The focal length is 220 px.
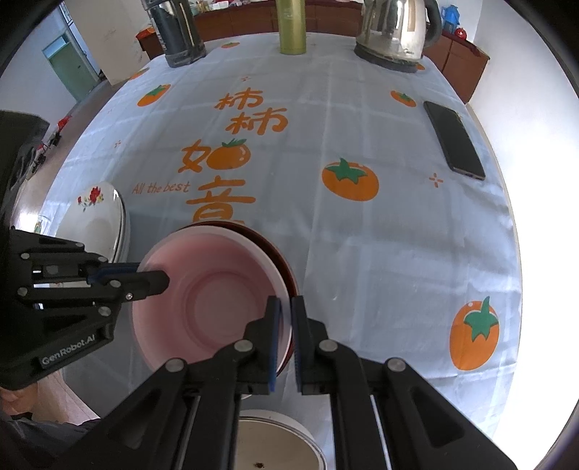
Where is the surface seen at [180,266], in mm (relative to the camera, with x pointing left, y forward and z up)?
(81, 160, -15)

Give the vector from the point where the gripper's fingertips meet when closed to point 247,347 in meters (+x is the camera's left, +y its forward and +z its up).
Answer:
(0.015, -0.051, -0.002)

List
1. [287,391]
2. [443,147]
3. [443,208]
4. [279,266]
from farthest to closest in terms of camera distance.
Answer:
[443,147]
[443,208]
[287,391]
[279,266]

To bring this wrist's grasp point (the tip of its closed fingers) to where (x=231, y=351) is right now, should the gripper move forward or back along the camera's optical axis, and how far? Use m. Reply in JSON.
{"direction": "back", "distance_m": 0.054}

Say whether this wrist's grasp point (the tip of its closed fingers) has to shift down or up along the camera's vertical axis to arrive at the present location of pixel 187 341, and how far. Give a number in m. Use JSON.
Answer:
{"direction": "down", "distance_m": 0.041}

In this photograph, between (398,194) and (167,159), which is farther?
(167,159)

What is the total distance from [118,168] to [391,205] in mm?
409

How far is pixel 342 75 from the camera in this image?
1.016 feet

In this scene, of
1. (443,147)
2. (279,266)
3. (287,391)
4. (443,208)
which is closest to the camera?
(279,266)

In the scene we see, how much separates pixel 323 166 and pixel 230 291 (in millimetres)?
167

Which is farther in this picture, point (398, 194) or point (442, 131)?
point (442, 131)

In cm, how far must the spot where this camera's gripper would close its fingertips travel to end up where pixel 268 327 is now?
3.7

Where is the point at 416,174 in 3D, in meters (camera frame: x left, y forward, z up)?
(-0.163, 0.226, 0.090)

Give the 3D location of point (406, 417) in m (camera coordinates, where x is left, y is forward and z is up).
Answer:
(-0.035, 0.041, -0.048)

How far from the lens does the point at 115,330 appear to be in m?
0.19

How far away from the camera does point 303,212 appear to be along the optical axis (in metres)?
0.22

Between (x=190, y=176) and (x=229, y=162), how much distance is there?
0.05m

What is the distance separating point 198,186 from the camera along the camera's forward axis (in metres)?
0.24

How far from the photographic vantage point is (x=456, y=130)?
24.3cm

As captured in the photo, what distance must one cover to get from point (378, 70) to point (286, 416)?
57.5cm

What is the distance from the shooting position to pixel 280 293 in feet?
0.41

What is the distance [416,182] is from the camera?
0.729 feet

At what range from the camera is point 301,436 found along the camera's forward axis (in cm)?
11.3

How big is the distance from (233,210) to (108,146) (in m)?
0.36

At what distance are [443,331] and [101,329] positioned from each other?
27.0 cm

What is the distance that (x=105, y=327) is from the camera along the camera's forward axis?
7.9 cm
